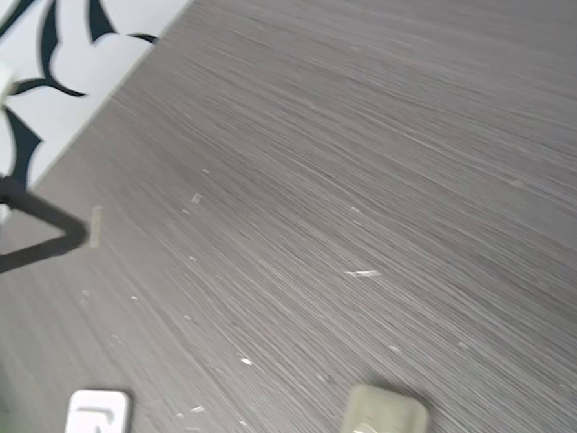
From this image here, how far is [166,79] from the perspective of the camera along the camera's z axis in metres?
0.57

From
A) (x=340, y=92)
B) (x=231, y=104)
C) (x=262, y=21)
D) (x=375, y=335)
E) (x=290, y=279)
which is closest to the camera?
(x=375, y=335)

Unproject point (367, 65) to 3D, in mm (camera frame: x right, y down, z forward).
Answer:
(70, -138, 486)

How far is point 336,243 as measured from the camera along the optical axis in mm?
398

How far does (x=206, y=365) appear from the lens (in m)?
0.37

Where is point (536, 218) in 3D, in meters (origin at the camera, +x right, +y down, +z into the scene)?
(0.169, 0.004, 0.371)

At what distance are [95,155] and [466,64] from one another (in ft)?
1.37

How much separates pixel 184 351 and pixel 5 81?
0.834ft

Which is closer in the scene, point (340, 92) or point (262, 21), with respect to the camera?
point (340, 92)

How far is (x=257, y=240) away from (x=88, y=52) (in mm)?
416

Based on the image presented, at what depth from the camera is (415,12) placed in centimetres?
50.1

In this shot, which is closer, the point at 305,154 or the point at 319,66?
the point at 305,154

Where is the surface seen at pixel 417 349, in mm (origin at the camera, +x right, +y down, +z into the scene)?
(88, 93, 343)

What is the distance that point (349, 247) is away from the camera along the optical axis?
0.39 metres

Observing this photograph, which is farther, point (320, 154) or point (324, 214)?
point (320, 154)

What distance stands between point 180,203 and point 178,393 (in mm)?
193

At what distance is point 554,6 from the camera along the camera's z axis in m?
0.46

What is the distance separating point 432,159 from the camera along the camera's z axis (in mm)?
415

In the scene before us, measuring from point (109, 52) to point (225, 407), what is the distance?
53.2cm

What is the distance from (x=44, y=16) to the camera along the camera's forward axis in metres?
0.56

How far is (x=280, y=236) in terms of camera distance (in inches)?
16.36

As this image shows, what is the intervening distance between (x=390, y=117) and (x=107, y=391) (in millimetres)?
356

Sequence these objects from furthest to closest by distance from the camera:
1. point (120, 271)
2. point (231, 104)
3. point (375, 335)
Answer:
point (231, 104) > point (120, 271) > point (375, 335)
